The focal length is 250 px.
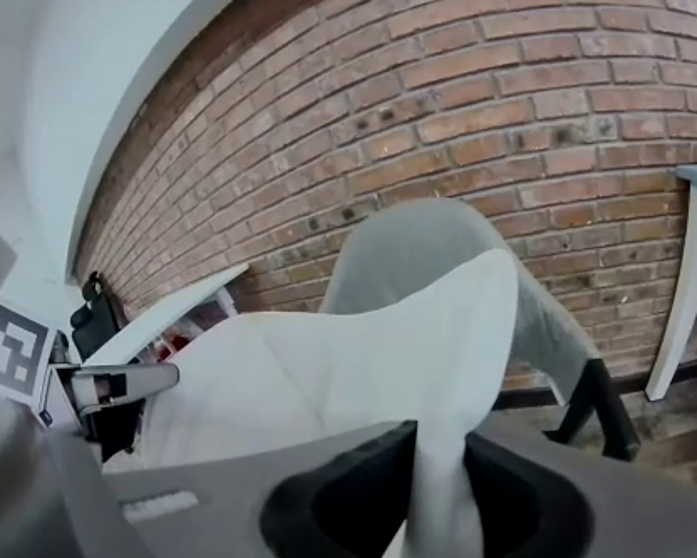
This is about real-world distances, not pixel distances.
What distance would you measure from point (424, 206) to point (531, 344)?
0.275 meters

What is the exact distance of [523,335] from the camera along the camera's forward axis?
29.8cm

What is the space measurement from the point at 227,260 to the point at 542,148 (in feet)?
3.214

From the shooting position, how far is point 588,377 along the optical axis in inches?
6.63

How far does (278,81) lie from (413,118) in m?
0.344

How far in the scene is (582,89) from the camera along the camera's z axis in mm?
288

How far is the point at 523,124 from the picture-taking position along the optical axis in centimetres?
37.6

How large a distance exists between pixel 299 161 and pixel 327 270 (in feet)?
0.977

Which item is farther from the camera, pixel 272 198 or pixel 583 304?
pixel 272 198

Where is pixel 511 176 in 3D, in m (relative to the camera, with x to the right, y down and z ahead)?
(0.319, -0.221, 0.430)

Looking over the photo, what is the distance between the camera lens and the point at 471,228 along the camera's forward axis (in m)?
0.347

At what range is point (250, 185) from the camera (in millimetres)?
723

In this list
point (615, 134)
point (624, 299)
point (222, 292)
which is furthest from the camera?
point (222, 292)

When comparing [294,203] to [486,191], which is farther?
[294,203]

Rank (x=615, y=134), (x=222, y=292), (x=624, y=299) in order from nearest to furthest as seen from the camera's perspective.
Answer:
(x=615, y=134), (x=624, y=299), (x=222, y=292)

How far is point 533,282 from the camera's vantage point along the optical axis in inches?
11.06

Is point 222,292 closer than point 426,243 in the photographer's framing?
No

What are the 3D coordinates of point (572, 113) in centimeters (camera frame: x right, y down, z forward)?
(39.7, -34.1, 31.7)

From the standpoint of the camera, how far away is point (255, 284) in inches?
35.72

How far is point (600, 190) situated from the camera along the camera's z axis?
34.4cm

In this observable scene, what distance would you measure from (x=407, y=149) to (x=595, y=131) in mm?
393

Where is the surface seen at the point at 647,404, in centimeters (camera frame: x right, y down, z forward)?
(96.2, 42.2, 39.7)

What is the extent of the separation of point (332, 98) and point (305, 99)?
0.228ft
